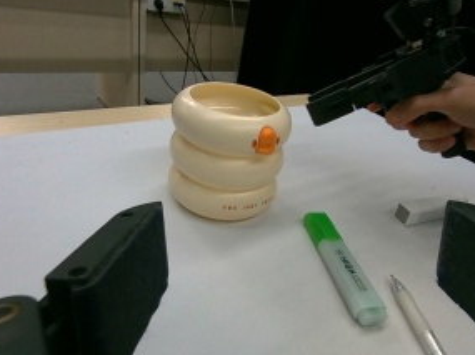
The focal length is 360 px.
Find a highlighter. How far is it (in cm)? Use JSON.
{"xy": [364, 302], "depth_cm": 25.9}
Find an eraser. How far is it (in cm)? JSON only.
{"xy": [419, 210], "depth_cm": 37.6}
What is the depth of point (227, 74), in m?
1.922
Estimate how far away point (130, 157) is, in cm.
38.8
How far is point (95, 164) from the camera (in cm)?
36.2
